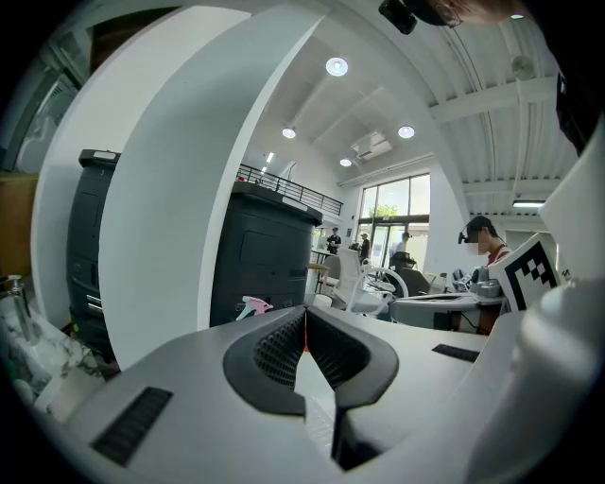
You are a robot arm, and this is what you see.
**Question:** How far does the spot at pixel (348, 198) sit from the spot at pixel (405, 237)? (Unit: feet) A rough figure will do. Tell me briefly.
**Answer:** Close to 11 feet.

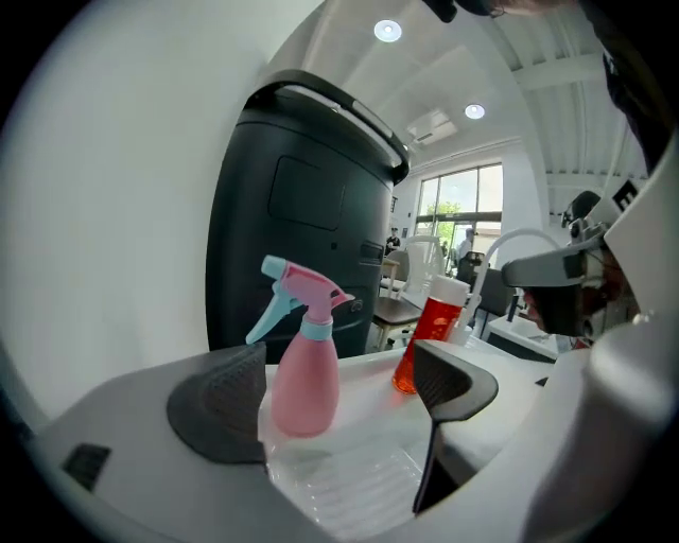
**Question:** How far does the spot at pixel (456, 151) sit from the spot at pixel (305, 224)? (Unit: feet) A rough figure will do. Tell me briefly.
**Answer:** Close to 20 feet.

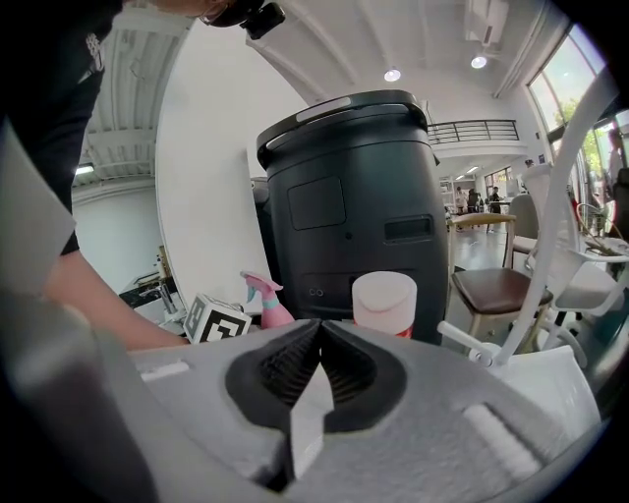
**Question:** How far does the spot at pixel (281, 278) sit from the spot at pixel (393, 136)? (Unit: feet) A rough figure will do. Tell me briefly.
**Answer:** Close to 2 feet.

